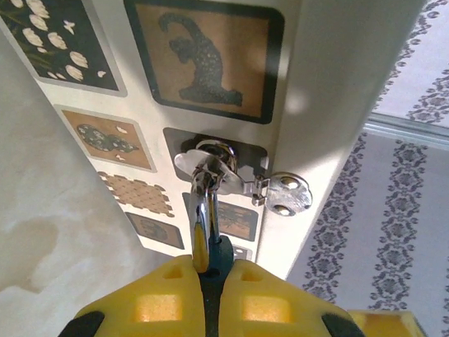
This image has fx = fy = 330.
For alignment with the metal hasp at column 279, row 191, the direction of travel is right.
Along the camera's viewing axis, the metal hasp at column 279, row 191 is 88 millimeters out.
In the gripper's camera frame, the direction toward the metal hasp at column 279, row 191 is up.
